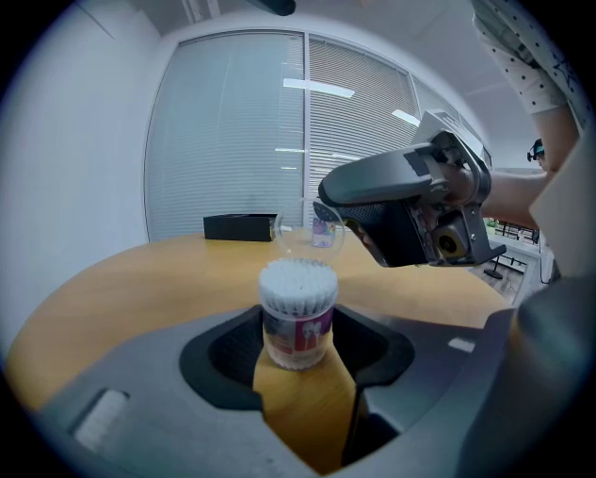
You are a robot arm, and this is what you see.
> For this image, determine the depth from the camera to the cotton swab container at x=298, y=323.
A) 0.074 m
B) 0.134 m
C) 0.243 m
A) 0.074 m
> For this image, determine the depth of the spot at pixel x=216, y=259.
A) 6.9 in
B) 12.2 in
B) 12.2 in
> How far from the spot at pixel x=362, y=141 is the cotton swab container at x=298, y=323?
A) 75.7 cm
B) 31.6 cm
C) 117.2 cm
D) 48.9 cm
C) 117.2 cm
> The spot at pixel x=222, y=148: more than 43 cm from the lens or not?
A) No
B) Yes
B) Yes
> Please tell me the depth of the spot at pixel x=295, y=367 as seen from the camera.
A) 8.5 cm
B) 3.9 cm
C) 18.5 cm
A) 8.5 cm
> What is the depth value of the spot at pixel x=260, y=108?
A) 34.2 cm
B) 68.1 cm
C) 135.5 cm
B) 68.1 cm
